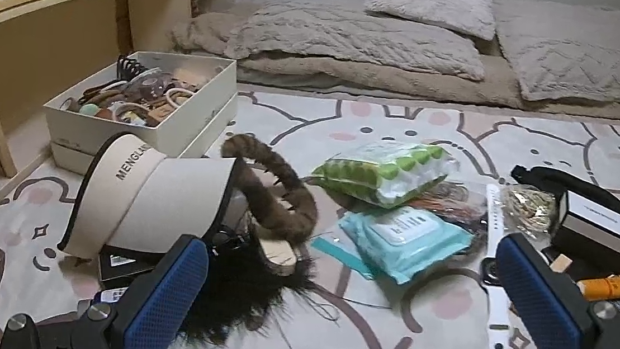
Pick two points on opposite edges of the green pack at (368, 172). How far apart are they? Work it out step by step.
Physical size ≈ 19.0 cm
Edges: (315, 168), (444, 180)
Size in pixels = √((444 − 315)² + (180 − 168)²) = 130 px
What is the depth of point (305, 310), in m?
0.317
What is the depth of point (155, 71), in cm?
60.6
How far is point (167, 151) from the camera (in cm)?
43.1
